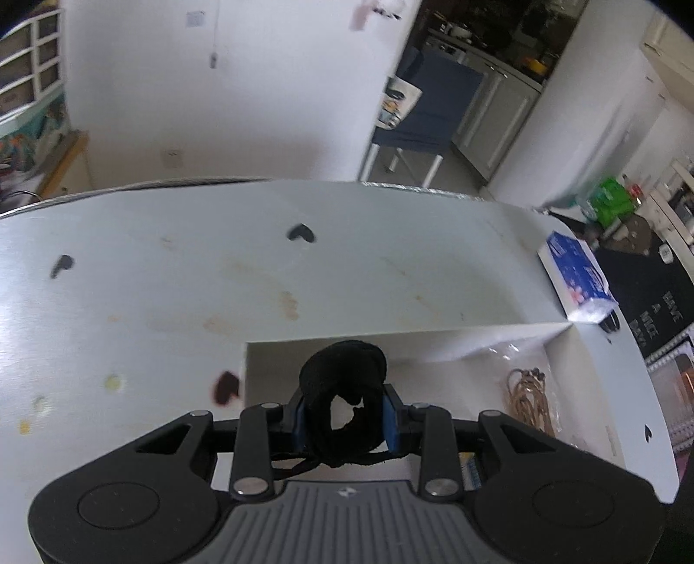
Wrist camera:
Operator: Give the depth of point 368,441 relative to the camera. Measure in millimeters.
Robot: Around 135 millimeters
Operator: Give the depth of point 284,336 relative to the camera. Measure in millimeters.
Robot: Around 251 millimeters
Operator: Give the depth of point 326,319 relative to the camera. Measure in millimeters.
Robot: Around 269 millimeters
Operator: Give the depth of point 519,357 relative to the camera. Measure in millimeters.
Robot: Around 292 millimeters
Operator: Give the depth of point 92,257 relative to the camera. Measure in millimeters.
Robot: Around 240 millimeters
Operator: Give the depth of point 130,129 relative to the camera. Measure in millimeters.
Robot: Around 793 millimeters
